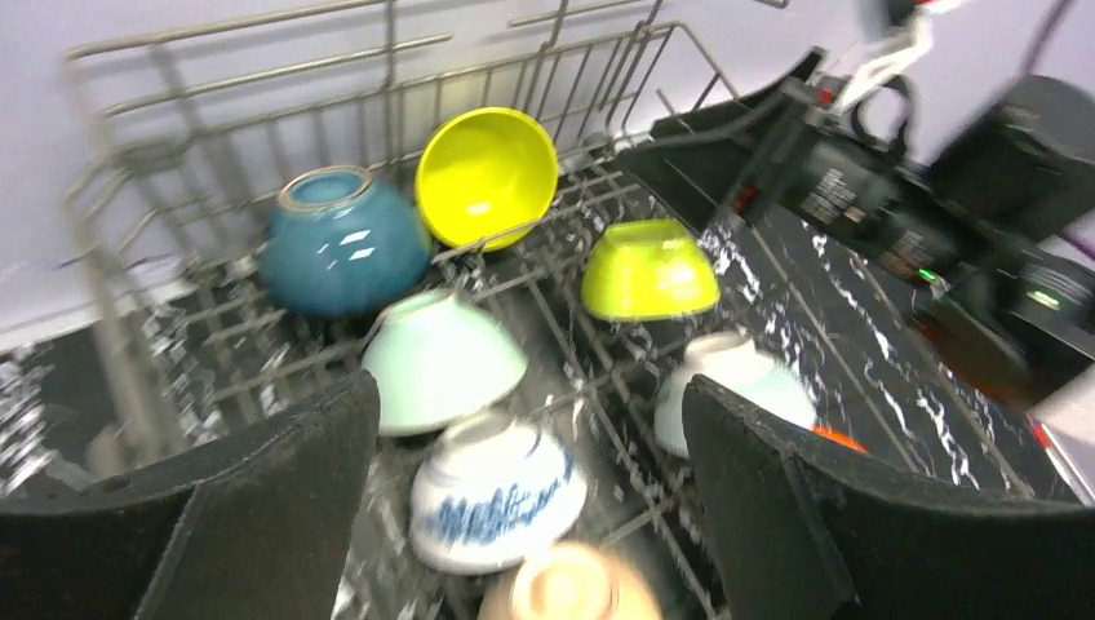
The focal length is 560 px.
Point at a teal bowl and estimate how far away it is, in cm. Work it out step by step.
Position in the image: (446, 362)
Edge pixels: (408, 298), (462, 416)
Size in the image = √((462 - 408)² + (416 - 298)²) = 130 px
Real size ≈ 8.6 cm
Distance = focal length × real size / size in the image = 560 × 8.6 / 130 = 37.0 cm
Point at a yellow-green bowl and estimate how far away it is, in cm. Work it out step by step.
Position in the image: (651, 280)
Edge pixels: (586, 270), (713, 270)
Size in the image = 713 - 586 = 127 px
Real size ≈ 9.3 cm
Distance = focal length × real size / size in the image = 560 × 9.3 / 127 = 41.0 cm
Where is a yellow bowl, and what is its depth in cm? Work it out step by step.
Position in the image: (488, 168)
Edge pixels: (416, 178), (557, 178)
Size in the image = 557 - 416 = 141 px
Real size ≈ 11.2 cm
Distance = focal length × real size / size in the image = 560 × 11.2 / 141 = 44.5 cm
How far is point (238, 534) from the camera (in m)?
0.079
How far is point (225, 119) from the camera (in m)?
0.335
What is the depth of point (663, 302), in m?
0.395
